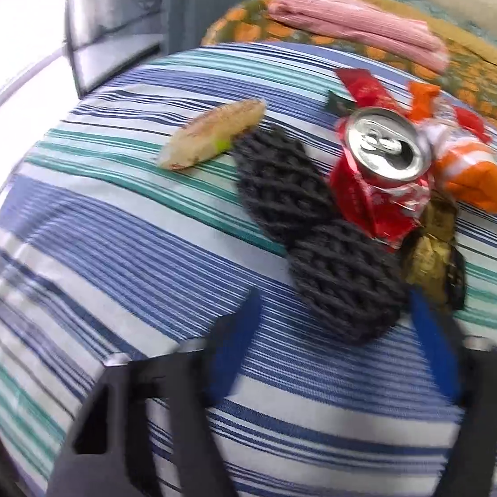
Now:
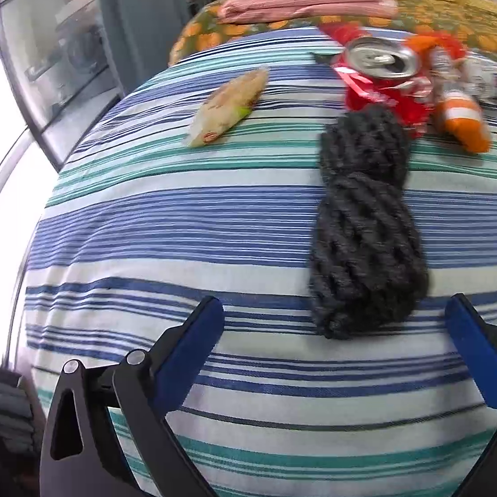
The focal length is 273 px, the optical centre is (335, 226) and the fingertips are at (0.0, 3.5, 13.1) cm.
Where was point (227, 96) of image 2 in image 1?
[211, 124]
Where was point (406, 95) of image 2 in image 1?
[394, 203]
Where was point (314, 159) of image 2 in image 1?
[262, 236]
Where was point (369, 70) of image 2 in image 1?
[367, 155]
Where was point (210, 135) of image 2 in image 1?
[177, 166]
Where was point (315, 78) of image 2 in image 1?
[319, 125]
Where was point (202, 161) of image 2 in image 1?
[161, 191]
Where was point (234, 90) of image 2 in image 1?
[222, 118]
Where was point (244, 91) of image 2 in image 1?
[233, 122]
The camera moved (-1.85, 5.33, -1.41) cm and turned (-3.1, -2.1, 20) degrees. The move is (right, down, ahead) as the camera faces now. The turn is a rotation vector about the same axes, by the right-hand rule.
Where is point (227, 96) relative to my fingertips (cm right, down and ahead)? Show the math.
Same point in image 1: (211, 124)
Lens distortion: too large to triangulate
Depth ≈ 17.9 cm
Right of the camera ≈ -8.3 cm
Down from the camera ≈ -9.9 cm
Offset = (right, down, depth) − fingertips = (-8.3, -9.9, 17.9) − (0.0, 3.5, 13.1) = (-8.3, -13.4, 4.8) cm
Would closing now pinch that exact spot? no
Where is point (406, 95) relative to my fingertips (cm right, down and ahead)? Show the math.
Same point in image 1: (394, 203)
Lens distortion: too large to triangulate
Depth ≈ 16.1 cm
Right of the camera ≈ 4.7 cm
Down from the camera ≈ -8.6 cm
Offset = (right, down, depth) − fingertips = (4.7, -8.6, 16.1) − (0.0, 3.5, 13.1) = (4.7, -12.1, 3.0) cm
Would closing now pinch that exact spot? no
